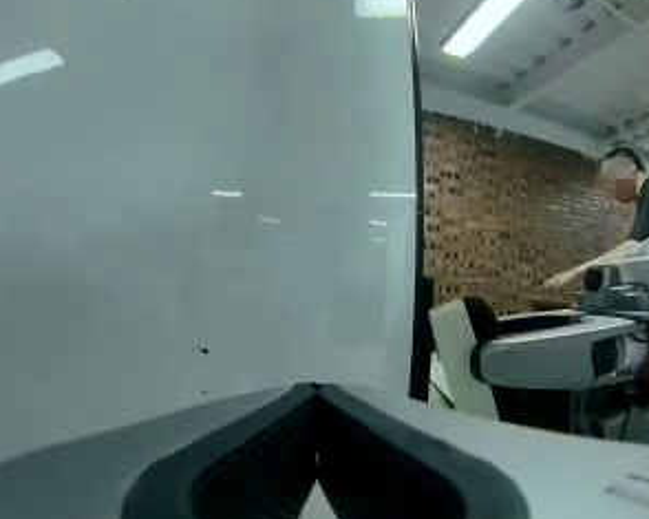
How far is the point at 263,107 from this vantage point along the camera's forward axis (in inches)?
10.60

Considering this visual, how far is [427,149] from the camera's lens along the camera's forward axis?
8.421ft

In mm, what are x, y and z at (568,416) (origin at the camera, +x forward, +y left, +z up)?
(188, -164, -109)

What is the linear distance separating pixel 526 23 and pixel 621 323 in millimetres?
2784

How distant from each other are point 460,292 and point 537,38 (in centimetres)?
215.0

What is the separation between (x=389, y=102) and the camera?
0.438m

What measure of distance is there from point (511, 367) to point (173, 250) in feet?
0.709

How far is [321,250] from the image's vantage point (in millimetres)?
326

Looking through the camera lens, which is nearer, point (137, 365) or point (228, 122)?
point (137, 365)

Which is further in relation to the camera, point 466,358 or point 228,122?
point 228,122

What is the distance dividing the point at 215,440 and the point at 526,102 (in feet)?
11.676

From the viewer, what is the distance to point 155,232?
20.2cm

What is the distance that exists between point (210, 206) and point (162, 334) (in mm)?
96

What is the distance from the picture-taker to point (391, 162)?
0.435 m

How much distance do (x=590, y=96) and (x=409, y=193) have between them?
354.0cm

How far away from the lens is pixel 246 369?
256mm

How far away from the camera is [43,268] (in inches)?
5.97

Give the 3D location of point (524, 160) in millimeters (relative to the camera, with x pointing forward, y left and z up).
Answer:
(2847, -1931, 928)

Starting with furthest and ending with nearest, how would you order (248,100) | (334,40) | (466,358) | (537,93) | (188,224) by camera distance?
(537,93) > (334,40) > (248,100) > (188,224) > (466,358)

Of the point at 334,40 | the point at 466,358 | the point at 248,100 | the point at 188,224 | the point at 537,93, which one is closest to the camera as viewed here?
the point at 466,358

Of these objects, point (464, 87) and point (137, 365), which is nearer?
point (137, 365)

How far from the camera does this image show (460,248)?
265.0cm

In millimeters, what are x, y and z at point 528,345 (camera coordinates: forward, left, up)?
(162, -109, -48)
